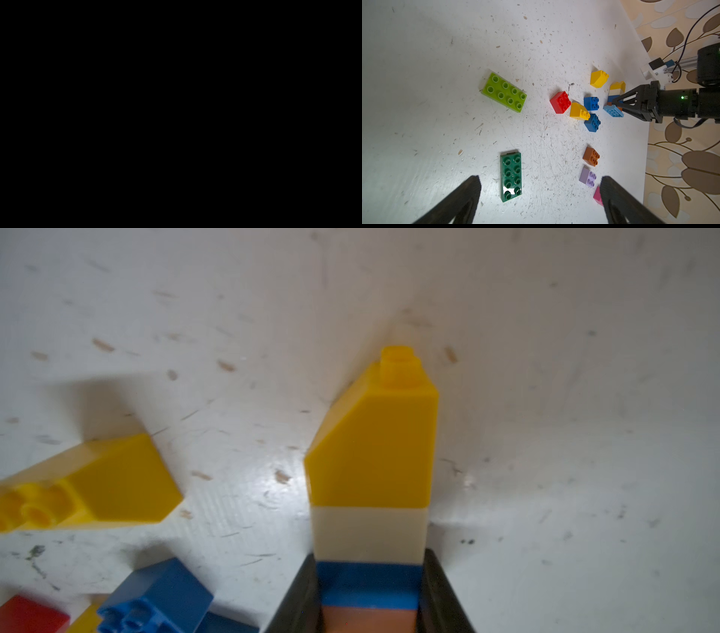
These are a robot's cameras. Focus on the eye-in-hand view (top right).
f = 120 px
(1) How far apart sideways are the gripper tips and the lime brick at column 504, row 91, and in what direction?
Solution: 54 mm left
(2) How far apart sideways are the gripper tips and the dark green plate at column 511, row 176, and in what direction?
Solution: 45 mm left
(3) At what distance from the camera does the dark green plate at column 511, row 176 appear?
Solution: 192 mm
(4) Give the along-axis distance from the fingertip plane to the lime brick at column 504, row 91.
Solution: 117 mm
